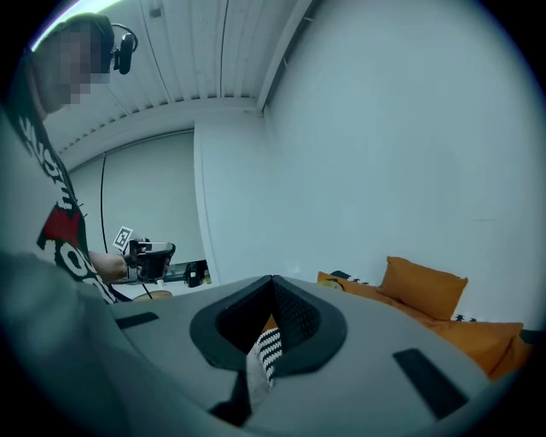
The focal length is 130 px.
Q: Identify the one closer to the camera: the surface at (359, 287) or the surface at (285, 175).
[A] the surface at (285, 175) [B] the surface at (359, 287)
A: B
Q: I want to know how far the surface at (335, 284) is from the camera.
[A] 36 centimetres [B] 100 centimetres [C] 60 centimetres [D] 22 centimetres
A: C
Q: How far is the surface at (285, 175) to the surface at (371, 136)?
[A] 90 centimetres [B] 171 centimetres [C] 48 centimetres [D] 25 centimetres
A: A
